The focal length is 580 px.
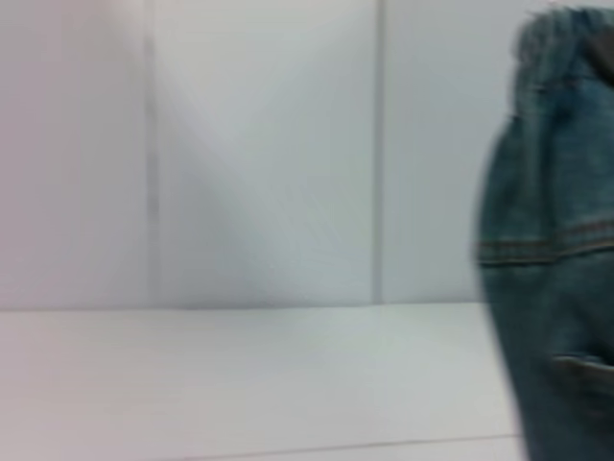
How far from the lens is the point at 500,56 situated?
109.6cm

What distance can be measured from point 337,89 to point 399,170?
0.601 ft

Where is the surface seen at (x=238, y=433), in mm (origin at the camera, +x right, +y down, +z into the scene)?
(-49, 158, 465)

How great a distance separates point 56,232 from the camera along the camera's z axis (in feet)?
3.060

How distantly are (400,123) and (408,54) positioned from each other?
0.122 metres

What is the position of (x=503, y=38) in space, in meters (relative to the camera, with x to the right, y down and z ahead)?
(0.375, -0.361, 1.094)

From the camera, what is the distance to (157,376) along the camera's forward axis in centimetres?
60.8

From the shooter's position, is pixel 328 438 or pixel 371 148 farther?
pixel 371 148

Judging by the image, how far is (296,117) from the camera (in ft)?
3.307

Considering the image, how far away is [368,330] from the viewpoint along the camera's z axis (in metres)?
0.852

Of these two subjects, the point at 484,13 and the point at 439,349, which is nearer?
the point at 439,349

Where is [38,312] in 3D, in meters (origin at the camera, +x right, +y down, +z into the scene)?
(-0.412, 0.124, 0.928)

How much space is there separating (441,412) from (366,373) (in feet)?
0.415

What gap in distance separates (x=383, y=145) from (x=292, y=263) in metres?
0.268

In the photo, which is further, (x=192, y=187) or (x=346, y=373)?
(x=192, y=187)

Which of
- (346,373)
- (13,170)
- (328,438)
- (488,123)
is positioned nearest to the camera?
(328,438)

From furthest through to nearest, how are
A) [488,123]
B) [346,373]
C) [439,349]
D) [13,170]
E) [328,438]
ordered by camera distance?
[488,123]
[13,170]
[439,349]
[346,373]
[328,438]

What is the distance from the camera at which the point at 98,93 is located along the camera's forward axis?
93.2 cm

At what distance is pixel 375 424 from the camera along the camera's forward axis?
0.488 meters

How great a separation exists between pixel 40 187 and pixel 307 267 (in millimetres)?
452

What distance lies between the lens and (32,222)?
3.031ft

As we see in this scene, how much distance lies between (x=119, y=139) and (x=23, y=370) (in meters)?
0.438

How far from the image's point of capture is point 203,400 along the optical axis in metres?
0.540
